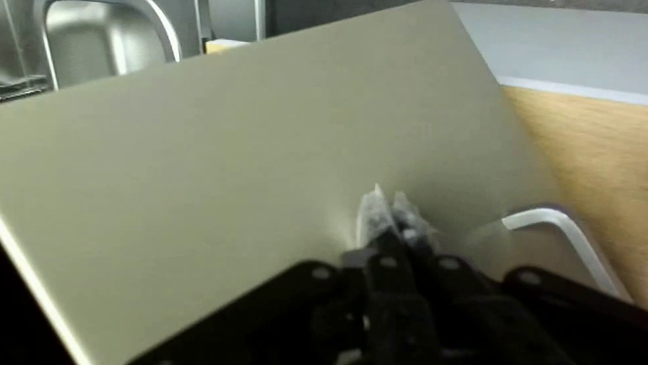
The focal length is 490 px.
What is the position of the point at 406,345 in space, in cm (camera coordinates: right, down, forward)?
(1.5, 3.0, 9.0)

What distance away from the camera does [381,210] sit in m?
0.161

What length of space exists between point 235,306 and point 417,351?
40mm

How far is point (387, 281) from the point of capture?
119 millimetres

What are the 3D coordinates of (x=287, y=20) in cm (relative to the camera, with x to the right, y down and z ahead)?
(-12.7, -54.5, 165.4)

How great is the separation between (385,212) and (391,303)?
0.195 ft

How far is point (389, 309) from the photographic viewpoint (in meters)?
0.100

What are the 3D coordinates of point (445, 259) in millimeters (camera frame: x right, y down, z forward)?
(32, 20, 129)

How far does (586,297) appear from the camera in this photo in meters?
0.115

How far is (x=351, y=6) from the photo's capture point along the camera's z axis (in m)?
1.513

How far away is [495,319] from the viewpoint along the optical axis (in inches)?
3.87

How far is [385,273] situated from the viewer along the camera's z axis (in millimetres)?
122

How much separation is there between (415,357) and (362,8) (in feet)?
4.981

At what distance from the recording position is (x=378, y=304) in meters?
0.102

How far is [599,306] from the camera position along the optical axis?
0.111 m
